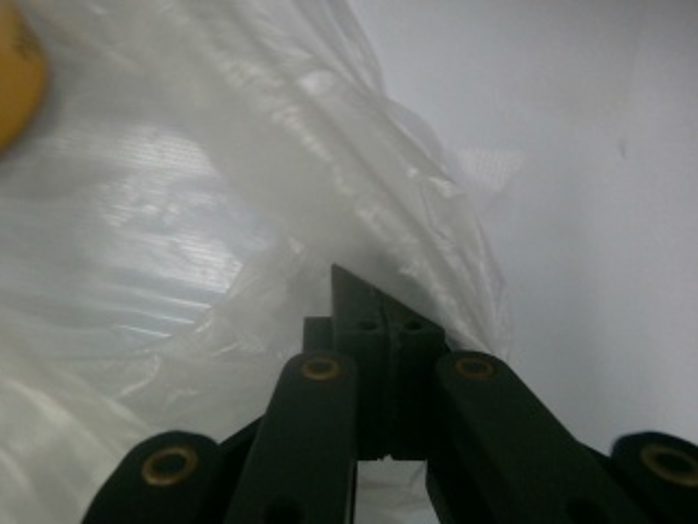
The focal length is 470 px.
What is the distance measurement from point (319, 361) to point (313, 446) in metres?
0.019

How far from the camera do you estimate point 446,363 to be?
75mm

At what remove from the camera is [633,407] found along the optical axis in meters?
0.115

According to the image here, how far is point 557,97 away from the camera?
0.144m

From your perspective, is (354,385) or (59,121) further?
(59,121)

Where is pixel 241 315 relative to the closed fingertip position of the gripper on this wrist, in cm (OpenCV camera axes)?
(-3.5, 0.9, 1.8)

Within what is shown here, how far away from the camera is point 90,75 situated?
146mm

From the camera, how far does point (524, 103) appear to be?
0.141 meters

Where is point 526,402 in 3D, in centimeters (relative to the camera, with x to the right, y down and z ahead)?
(2.4, 1.9, 6.5)

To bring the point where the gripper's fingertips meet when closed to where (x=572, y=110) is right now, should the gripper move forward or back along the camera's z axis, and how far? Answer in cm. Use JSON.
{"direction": "forward", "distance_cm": 3.0}

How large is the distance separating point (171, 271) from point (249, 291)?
0.025 meters

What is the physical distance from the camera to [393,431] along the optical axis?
81 millimetres

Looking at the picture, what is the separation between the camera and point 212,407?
0.122 metres

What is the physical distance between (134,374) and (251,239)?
0.049 meters

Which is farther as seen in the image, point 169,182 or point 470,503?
point 169,182

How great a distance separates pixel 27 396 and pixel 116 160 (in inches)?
2.84

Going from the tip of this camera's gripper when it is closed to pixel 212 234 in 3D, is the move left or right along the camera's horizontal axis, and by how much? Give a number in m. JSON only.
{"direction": "left", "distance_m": 0.045}

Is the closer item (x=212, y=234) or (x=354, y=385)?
(x=354, y=385)

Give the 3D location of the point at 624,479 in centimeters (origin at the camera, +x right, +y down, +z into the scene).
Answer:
(3.2, 2.5, 5.7)

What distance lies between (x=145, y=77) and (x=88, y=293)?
2.68 inches

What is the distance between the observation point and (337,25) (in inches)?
5.61

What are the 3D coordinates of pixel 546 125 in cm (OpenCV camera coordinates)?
(5.7, -4.0, 14.0)

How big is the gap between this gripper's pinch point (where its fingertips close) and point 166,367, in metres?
0.059

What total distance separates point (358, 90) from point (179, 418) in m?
0.098

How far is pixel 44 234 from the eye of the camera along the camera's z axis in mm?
142
